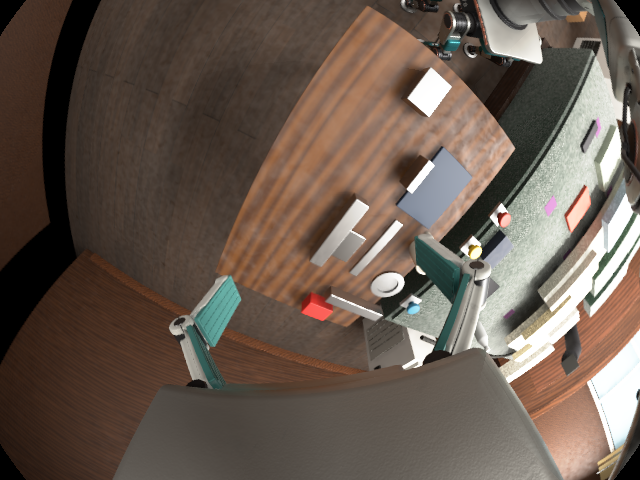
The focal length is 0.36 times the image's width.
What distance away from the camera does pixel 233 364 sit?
186.1 cm

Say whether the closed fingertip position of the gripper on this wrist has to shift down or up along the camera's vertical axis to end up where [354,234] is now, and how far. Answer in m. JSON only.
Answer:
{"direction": "up", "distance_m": 0.037}

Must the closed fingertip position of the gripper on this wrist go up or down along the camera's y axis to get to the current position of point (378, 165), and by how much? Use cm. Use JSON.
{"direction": "up", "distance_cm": 18.6}

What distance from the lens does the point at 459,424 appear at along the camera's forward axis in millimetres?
27

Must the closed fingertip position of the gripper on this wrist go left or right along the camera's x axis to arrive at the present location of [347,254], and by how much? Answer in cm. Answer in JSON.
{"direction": "right", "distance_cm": 7.0}

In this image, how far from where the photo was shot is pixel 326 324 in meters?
2.00

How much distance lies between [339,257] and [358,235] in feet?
0.27

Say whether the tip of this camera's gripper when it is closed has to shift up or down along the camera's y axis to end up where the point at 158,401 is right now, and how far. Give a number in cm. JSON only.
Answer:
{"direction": "down", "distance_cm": 2.4}

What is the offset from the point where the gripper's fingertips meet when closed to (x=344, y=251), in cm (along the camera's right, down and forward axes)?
(6.2, 0.7, 42.2)

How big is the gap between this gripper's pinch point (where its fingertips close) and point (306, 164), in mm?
358

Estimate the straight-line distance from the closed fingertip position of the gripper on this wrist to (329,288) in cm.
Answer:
51.2

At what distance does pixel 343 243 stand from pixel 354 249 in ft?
0.12

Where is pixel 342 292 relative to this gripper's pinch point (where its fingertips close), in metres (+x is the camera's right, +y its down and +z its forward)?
(0.065, 0.134, 0.501)

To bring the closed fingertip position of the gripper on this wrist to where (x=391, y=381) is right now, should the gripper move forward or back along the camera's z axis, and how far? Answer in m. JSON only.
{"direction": "back", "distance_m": 0.128}

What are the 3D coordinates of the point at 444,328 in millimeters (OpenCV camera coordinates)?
(47, 33, 73)

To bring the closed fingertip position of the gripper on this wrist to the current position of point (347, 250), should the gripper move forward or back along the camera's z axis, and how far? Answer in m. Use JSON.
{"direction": "forward", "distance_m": 0.420}

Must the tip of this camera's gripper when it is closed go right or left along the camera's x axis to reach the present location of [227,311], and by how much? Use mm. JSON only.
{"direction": "left", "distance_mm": 70}

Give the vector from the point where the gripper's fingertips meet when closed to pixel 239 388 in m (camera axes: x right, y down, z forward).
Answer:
(-0.026, 0.020, -0.117)

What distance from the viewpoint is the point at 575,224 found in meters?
0.66
